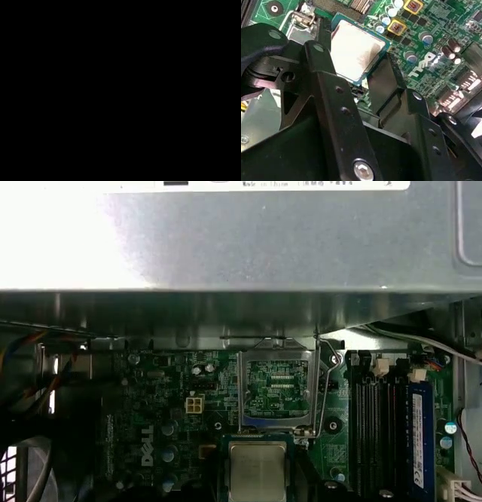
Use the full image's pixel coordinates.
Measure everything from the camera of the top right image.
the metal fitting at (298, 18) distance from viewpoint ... 17.1 cm
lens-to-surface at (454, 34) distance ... 19.4 cm
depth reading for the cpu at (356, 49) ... 15.0 cm
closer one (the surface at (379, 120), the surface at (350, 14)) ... the surface at (379, 120)
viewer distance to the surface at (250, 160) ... 5.8 cm
